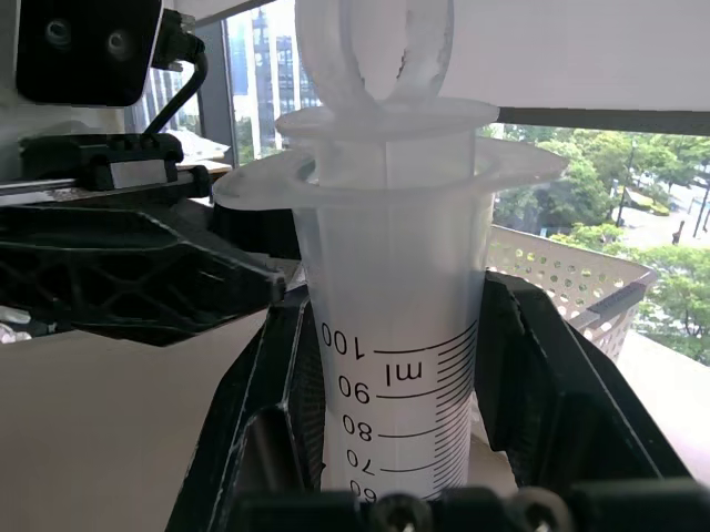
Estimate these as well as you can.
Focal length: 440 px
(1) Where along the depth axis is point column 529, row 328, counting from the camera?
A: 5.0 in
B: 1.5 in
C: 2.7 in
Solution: C
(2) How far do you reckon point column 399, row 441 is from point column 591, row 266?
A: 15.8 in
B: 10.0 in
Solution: A
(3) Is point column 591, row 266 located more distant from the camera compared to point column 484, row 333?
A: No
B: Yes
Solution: B
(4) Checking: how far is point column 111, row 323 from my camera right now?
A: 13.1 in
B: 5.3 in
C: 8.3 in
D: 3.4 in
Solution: D
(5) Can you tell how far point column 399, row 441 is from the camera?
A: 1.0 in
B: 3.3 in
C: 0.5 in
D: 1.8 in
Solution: B
